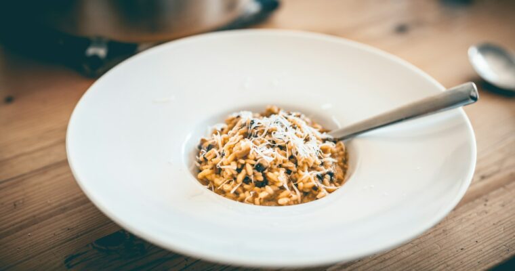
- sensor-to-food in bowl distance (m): 0.39
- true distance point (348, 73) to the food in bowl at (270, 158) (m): 0.12
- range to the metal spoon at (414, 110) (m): 0.41
